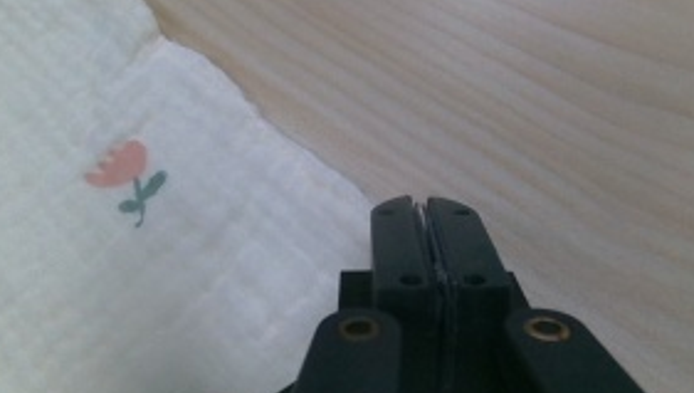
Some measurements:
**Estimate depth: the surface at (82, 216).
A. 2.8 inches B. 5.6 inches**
B

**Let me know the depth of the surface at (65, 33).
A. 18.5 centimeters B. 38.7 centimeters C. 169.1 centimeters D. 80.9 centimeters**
A

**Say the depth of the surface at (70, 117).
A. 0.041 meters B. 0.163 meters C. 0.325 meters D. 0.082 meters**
B

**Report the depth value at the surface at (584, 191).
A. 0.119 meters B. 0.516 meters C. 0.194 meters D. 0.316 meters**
A

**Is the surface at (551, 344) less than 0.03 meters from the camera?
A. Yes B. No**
B

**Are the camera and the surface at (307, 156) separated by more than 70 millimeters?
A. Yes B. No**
A

